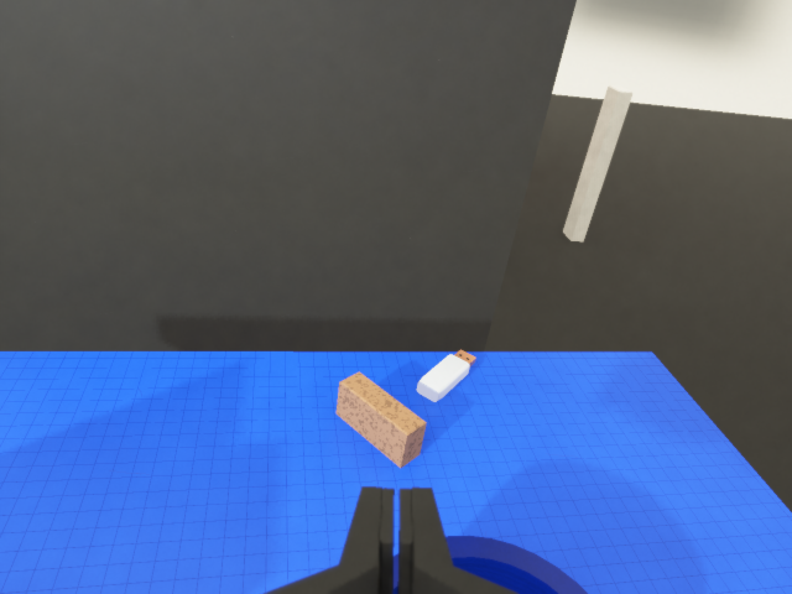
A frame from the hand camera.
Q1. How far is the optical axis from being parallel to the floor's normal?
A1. 59 degrees.

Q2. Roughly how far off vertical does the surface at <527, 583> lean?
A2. 0 degrees.

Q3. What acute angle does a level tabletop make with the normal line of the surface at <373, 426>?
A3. 0 degrees.

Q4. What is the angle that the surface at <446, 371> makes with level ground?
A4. 1 degree.

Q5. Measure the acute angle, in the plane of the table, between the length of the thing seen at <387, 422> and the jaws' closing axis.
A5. 43 degrees.

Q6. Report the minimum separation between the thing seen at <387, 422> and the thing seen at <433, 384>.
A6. 4 cm.

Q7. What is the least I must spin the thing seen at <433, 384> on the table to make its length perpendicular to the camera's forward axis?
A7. 54 degrees.

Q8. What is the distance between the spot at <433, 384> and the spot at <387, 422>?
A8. 6 cm.

